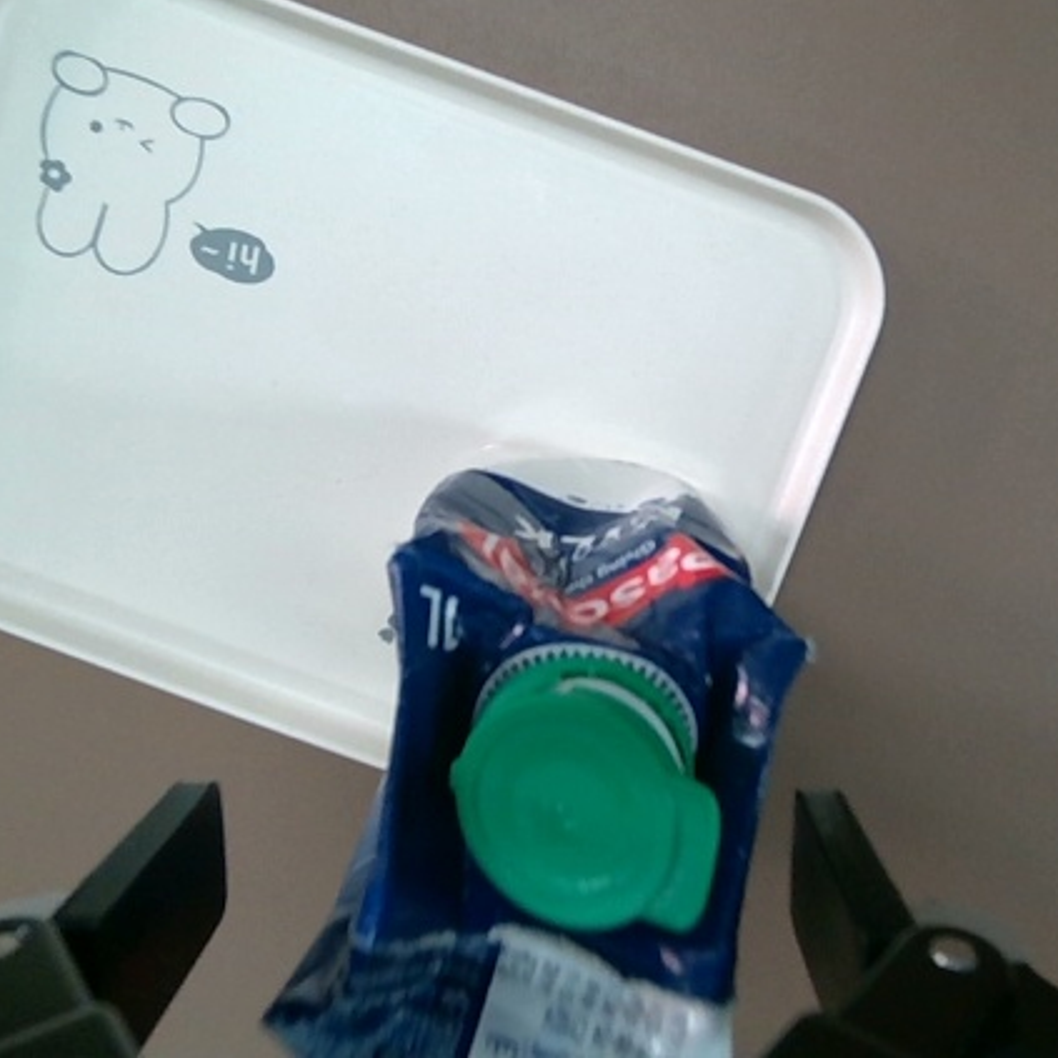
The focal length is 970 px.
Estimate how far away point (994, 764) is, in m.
0.323
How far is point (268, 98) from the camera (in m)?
0.308
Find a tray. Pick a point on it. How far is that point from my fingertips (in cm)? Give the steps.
Where the fingertips would meet: pixel (517, 814), depth ~ 16.4 cm
Tray: pixel (238, 268), depth ~ 31.2 cm
Forward = object depth - fingertip depth = 31.2 - 16.4 = 14.8 cm
Right of the fingertips ~ -10.0 cm
Down from the fingertips ~ -12.2 cm
Distance = sqrt(forward**2 + right**2 + down**2) = sqrt(14.8**2 + (-10.0)**2 + (-12.2)**2) = 21.6 cm
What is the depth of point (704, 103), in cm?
30.6
